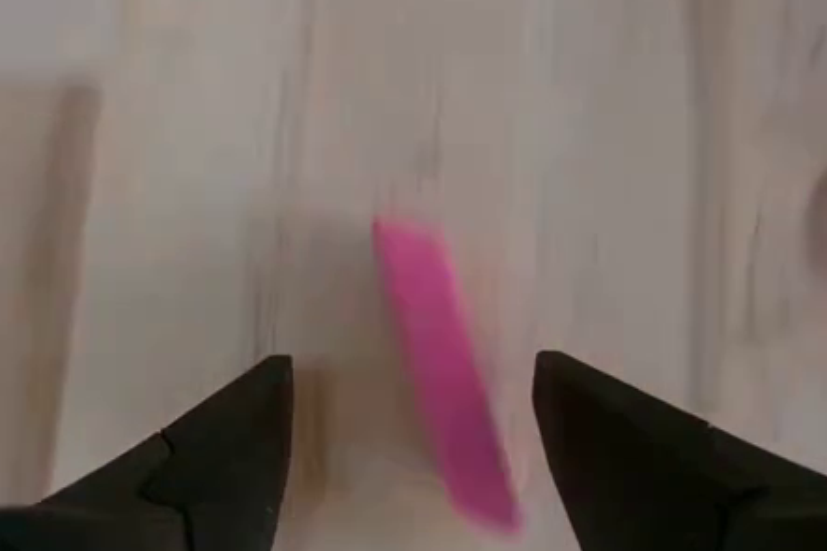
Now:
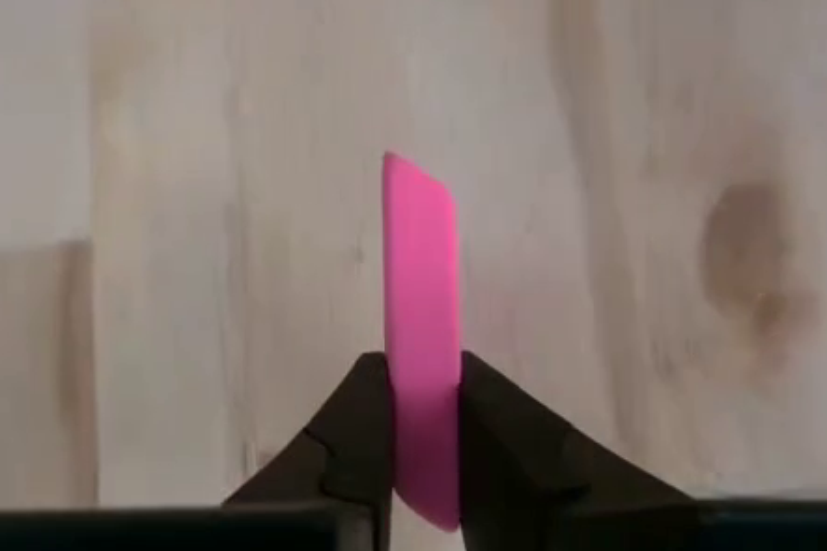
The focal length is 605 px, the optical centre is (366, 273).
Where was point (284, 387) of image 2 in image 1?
[323, 298]
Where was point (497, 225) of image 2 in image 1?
[596, 153]
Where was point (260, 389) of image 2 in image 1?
[293, 296]
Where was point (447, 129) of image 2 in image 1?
[556, 38]
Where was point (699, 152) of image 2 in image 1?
[818, 113]
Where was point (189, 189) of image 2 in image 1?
[238, 50]
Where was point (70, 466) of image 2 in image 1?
[32, 358]
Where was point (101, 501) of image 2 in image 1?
[69, 405]
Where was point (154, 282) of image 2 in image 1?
[176, 153]
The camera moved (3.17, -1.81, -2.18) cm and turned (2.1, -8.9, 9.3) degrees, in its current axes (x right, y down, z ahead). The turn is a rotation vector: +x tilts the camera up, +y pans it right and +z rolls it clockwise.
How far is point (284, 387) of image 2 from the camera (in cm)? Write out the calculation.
Same point in image 1: (323, 298)
Lens distortion: small
With the camera's turn undone = (323, 298) rotated by (-2.1, 8.9, -9.3) degrees = (423, 319)
Parallax in x = 423 - 284 = 139 px
Pixels from centre = 423 - 366 = 57 px
Depth = (focal length * move right - pixels from centre * move ahead) / parallax = (605 * 3.17 - 57 * (-2.18)) / 139 = (1917.85 - (-124.26)) / 139 = 2042.11 / 139 = 14.7 cm
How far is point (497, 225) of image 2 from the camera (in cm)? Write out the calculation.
Same point in image 1: (596, 153)
Lens distortion: small
With the camera's turn undone = (596, 153) rotated by (-2.1, 8.9, -9.3) degrees = (686, 122)
Parallax in x = 686 - 497 = 189 px
Pixels from centre = 686 - 366 = 320 px
Depth = (focal length * move right - pixels from centre * move ahead) / parallax = (605 * 3.17 - 320 * (-2.18)) / 189 = (1917.85 - (-697.6)) / 189 = 2615.45 / 189 = 13.8 cm
